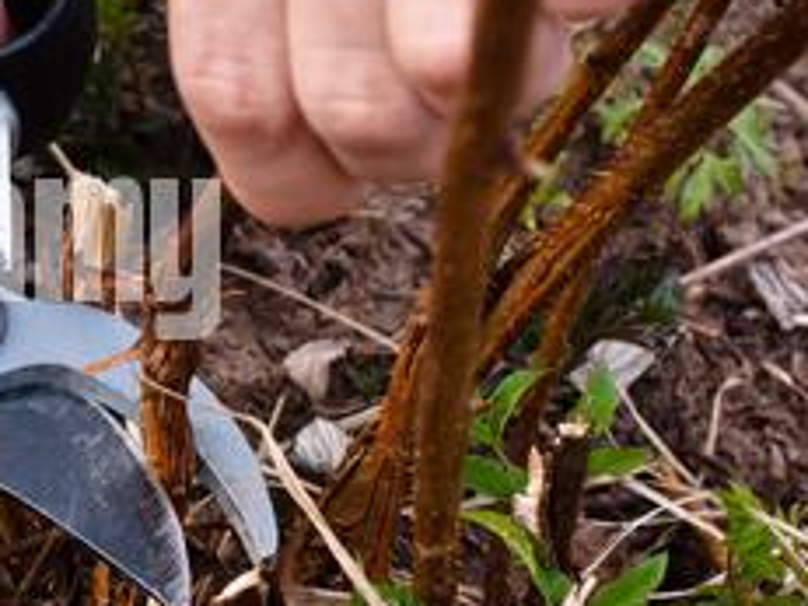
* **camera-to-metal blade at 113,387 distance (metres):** 0.588
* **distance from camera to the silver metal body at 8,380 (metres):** 0.595
